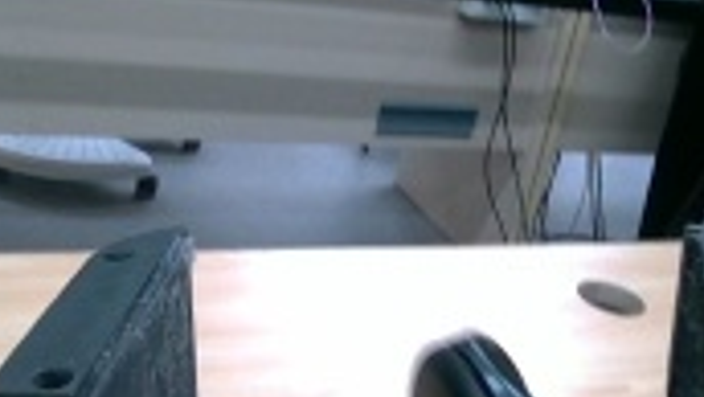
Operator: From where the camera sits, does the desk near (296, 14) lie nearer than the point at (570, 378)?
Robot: no
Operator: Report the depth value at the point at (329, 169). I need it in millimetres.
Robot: roughly 2464 millimetres
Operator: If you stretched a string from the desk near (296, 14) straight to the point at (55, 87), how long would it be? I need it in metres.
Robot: roughly 0.450 metres
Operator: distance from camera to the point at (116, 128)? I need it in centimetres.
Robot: roughly 162.7 centimetres
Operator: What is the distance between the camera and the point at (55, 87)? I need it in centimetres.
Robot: roughly 153.8 centimetres
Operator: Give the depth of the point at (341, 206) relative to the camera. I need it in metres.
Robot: roughly 2.260 metres
